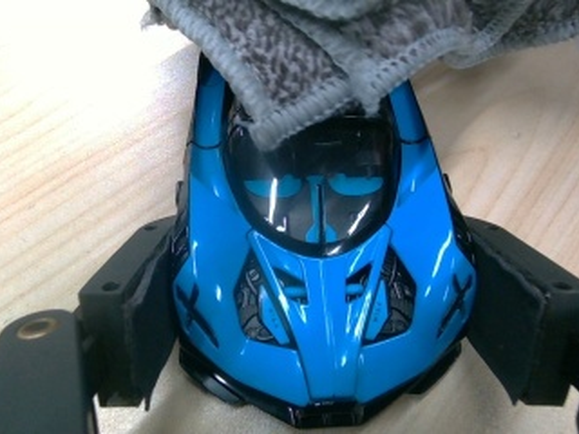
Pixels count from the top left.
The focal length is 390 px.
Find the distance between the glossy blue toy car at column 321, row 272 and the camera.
0.077 meters
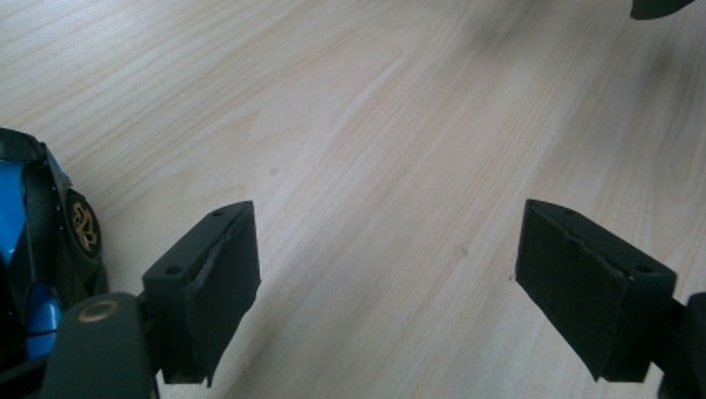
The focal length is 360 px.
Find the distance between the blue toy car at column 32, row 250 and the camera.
0.097 meters
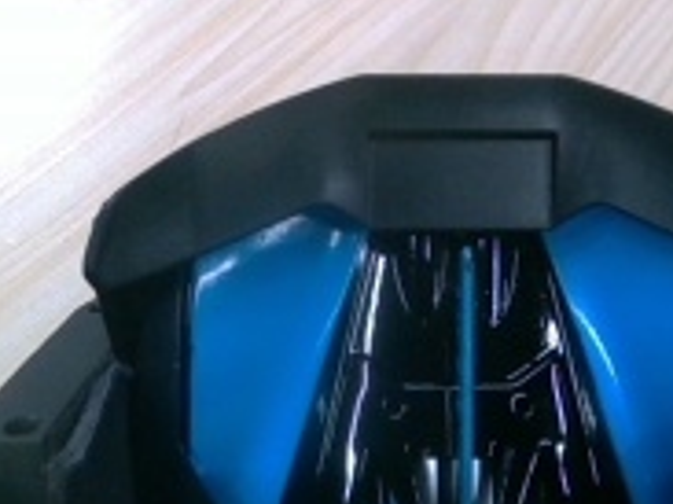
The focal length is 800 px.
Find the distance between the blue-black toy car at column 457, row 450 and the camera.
0.075 meters
